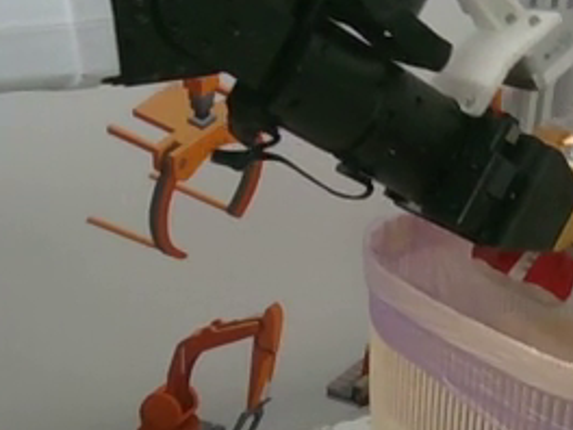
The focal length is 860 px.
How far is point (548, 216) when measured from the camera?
1.480 ft

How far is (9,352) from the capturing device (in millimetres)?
782

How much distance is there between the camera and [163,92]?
759 millimetres

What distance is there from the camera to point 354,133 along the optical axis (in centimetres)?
41.2

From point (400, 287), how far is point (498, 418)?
0.090 metres

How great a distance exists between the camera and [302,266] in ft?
2.891

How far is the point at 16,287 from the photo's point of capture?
763 mm

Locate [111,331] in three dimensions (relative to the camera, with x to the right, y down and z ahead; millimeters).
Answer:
(-166, 111, 818)

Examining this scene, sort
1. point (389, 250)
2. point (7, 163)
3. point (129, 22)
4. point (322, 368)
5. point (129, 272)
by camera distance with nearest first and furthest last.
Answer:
point (129, 22) → point (389, 250) → point (7, 163) → point (129, 272) → point (322, 368)

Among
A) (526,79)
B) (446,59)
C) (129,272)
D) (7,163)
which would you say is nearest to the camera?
(446,59)

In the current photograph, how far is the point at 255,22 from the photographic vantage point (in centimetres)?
37.1

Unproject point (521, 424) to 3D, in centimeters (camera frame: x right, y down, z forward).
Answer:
(12.2, 10.8, 42.9)

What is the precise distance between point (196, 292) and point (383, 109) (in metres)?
0.465

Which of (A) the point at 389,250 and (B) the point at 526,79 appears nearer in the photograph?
(B) the point at 526,79

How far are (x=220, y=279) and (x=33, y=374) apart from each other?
196mm

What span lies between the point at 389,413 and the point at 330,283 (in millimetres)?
383

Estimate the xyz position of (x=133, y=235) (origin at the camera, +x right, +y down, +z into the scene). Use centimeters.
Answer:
(-13.9, 2.0, 79.3)

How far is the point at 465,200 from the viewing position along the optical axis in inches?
16.83

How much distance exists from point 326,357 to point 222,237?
199 mm

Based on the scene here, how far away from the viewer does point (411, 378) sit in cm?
49.1

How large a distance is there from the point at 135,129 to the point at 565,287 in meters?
0.415

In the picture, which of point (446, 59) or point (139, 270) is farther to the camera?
point (139, 270)

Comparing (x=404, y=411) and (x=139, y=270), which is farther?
(x=139, y=270)
